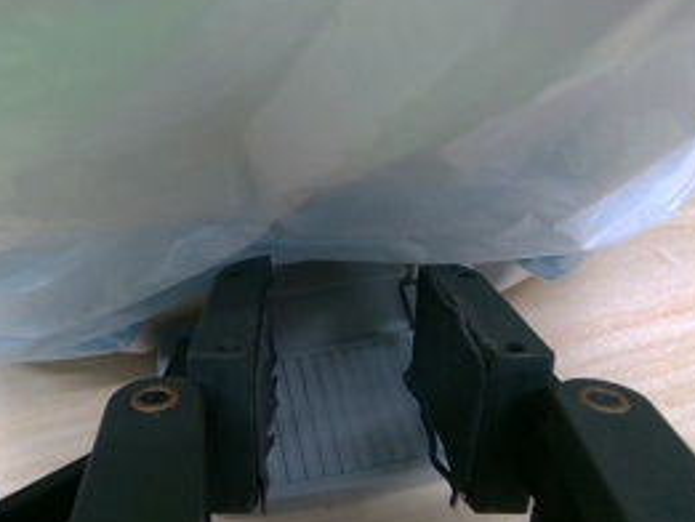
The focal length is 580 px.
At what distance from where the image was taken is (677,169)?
0.339 ft

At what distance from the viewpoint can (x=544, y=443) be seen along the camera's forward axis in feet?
0.238

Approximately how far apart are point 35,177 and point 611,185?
0.087 metres

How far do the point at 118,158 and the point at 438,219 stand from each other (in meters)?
0.050

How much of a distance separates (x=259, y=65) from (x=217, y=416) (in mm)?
44

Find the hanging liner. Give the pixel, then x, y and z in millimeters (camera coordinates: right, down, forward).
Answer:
(267,123), at (-10, -17, 74)

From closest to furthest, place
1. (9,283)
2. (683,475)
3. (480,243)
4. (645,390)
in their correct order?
(683,475) < (9,283) < (480,243) < (645,390)

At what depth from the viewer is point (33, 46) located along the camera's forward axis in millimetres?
59

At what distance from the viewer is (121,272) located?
8.6 centimetres

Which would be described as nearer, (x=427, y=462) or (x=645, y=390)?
(x=427, y=462)

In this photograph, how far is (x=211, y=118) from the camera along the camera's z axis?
0.232 ft

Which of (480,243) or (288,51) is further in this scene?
(480,243)

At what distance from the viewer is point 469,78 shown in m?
0.074

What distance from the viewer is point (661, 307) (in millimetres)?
142

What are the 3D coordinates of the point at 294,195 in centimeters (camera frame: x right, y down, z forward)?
(-0.8, -1.0, 8.5)

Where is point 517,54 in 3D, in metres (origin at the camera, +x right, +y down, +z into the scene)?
(0.021, -0.025, 0.074)

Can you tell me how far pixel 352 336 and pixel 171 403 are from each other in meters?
0.050

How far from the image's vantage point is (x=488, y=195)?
9.4 cm

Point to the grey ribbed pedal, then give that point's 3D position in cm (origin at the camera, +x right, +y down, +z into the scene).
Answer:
(339,424), at (-0.1, 2.8, 9.8)
